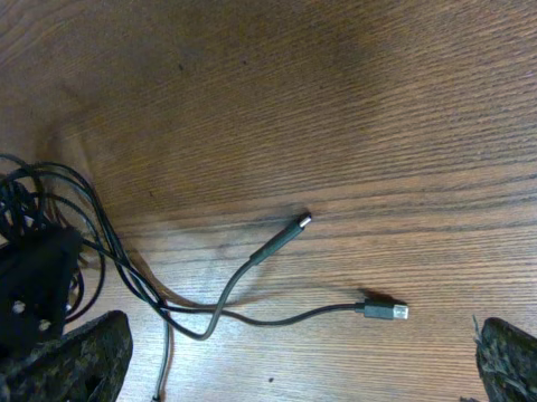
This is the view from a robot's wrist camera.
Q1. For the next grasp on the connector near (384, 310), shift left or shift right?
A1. right

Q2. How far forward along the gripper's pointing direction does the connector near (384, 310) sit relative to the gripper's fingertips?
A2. 8.1 centimetres

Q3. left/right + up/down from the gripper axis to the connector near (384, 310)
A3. right 4.1 centimetres and down 6.4 centimetres

